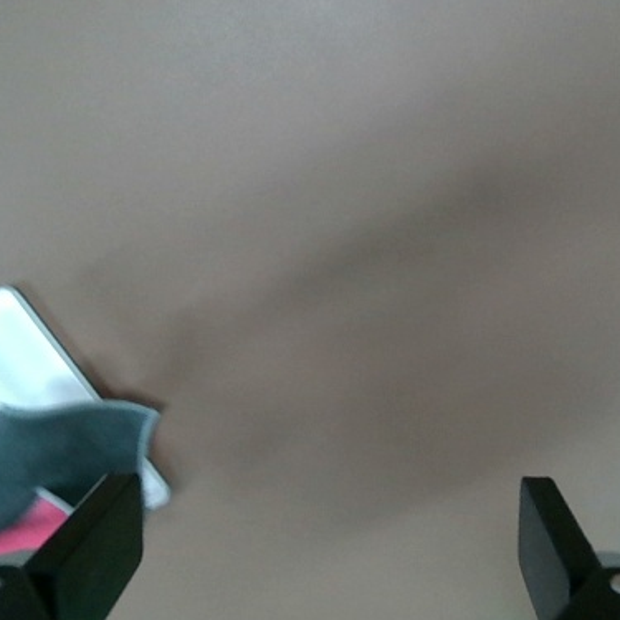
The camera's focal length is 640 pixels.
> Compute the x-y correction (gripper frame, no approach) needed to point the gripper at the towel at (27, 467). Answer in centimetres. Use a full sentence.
In the gripper's own frame, pointing the fingers straight at the towel at (27, 467) calls for a shift of 25.5 centimeters left and 13.4 centimeters down.
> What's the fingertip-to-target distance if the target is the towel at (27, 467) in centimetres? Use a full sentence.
Right now, the towel at (27, 467) is 42.1 centimeters from the gripper tips.
